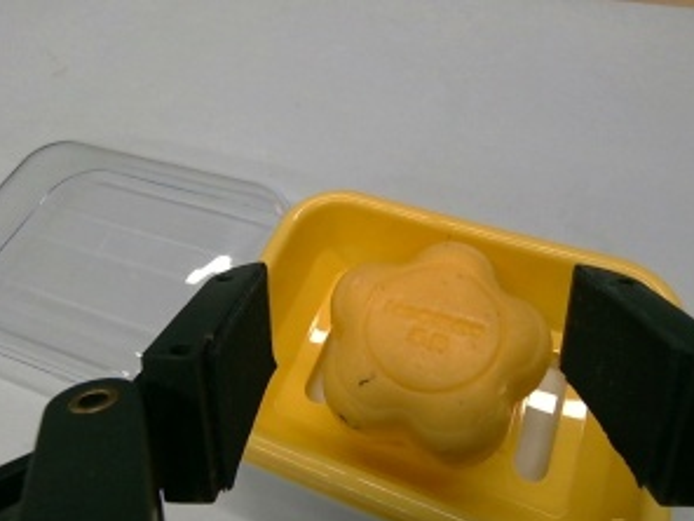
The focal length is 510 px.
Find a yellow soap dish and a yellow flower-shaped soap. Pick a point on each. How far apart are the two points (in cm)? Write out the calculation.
Yellow soap dish: at (584, 519), depth: about 13.8 cm
Yellow flower-shaped soap: at (437, 346), depth: about 13.4 cm
Offset in the image plane: about 6.3 cm
Depth offset = 13.8 - 13.4 = 0.4 cm
Distance = sqrt(offset in the image plane^2 + depth offset^2) = sqrt(6.3^2 + 0.4^2) = 6.3 cm
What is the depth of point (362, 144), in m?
0.24
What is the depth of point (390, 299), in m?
0.14
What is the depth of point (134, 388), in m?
0.07
